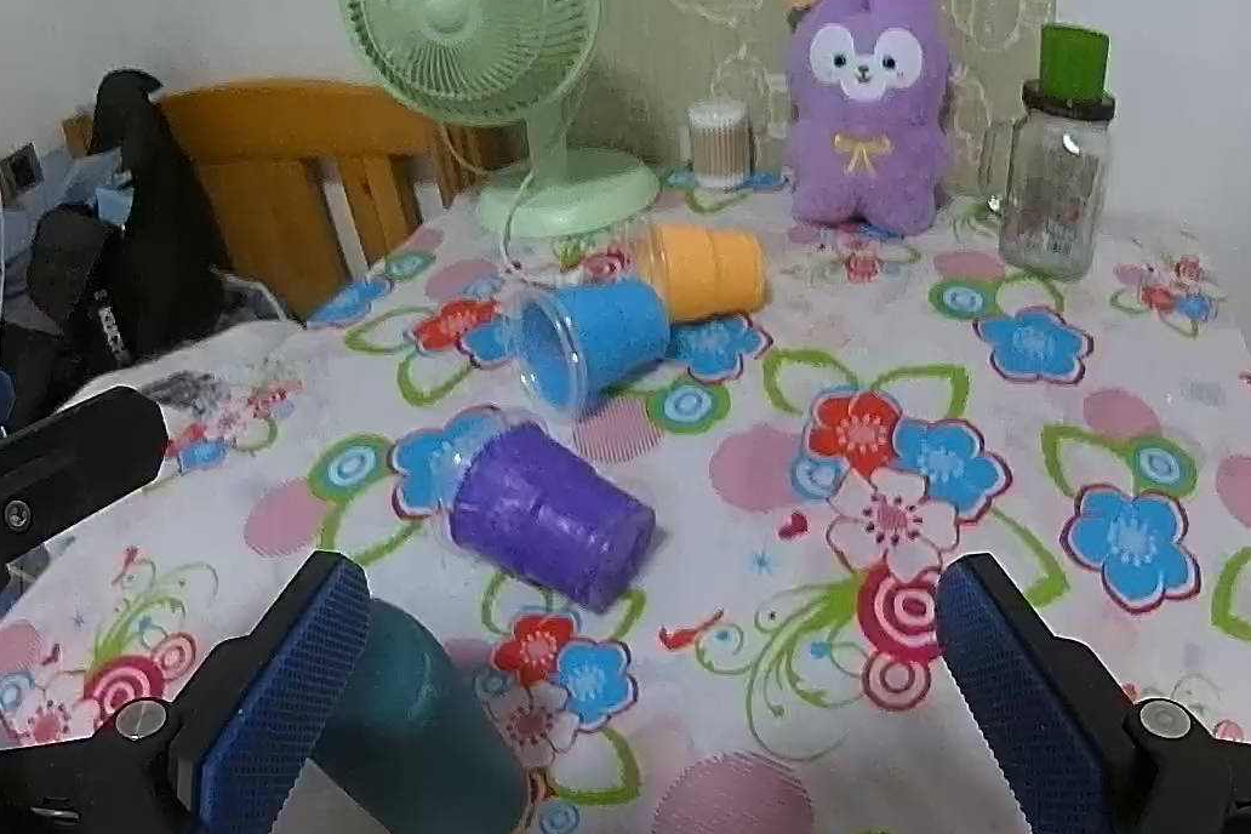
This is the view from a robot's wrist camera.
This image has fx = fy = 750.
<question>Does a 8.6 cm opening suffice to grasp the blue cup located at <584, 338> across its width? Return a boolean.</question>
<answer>True</answer>
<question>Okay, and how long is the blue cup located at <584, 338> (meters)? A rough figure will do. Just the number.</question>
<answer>0.10</answer>
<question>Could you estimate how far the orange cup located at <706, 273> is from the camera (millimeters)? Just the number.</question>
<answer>472</answer>
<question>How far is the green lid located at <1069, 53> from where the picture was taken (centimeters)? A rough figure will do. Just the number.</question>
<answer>43</answer>
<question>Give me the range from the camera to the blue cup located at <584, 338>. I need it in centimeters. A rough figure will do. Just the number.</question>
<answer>41</answer>
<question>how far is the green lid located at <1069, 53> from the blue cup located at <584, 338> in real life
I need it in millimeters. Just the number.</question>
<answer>384</answer>
